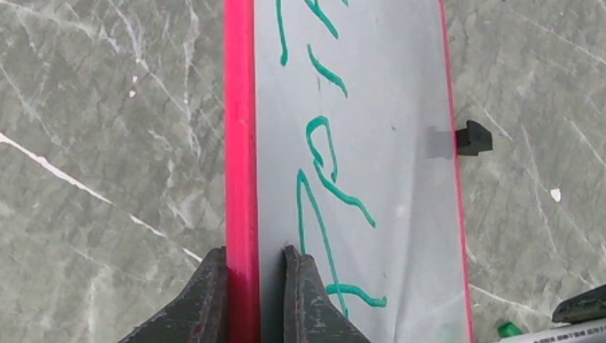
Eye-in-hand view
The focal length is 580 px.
Has the surface at x=171, y=151 got more than 70 cm of space between it and the camera? -> no
Q: distance between the surface at x=66, y=331 and the surface at x=419, y=182? Measure in centimeters. -> 22.7 cm
Please tell me the depth of the surface at x=66, y=331 as seen from the camera. Measure in centimeters. -> 34.2 cm
The surface at x=563, y=276 vs the surface at x=419, y=182: is the first one nearer the camera? -> no
How much is the distance from the surface at x=532, y=23 to the surface at x=316, y=232? Measure in centimeters. -> 35.7 cm
Of the two, the surface at x=532, y=23 and the surface at x=316, y=232, which is closest to the camera? -> the surface at x=316, y=232
How far is the surface at x=351, y=240 from me, looking through this camera? Measure in centimeters. -> 18.7 cm
How far off is the surface at x=563, y=276 from the surface at x=171, y=151? Measure in centimeters. -> 28.3 cm
